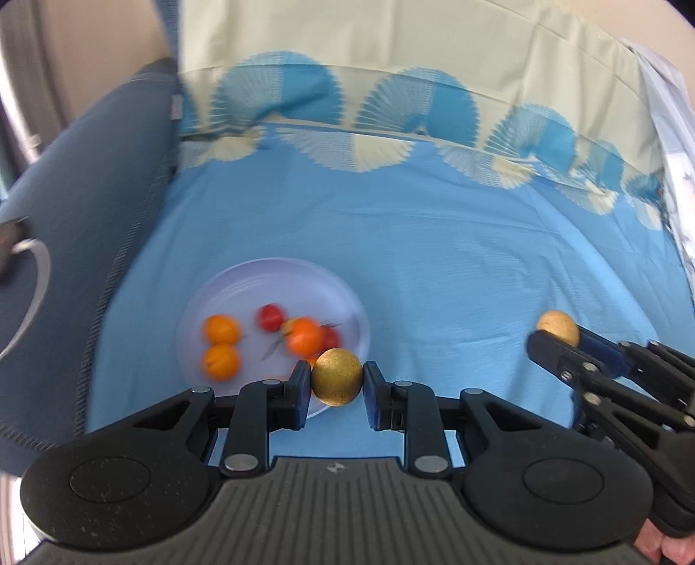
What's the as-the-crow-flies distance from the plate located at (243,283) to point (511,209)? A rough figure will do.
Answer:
Somewhere around 0.47 meters.
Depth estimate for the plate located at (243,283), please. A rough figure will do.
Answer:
It's 0.36 meters away.
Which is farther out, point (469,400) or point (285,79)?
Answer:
Farther: point (285,79)
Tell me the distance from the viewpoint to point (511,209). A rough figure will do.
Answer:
Depth: 0.51 meters.
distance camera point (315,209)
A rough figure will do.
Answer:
Roughly 0.46 meters.
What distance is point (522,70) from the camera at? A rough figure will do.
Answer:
Its depth is about 0.48 meters.
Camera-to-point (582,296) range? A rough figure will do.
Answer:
Somewhere near 0.42 meters.
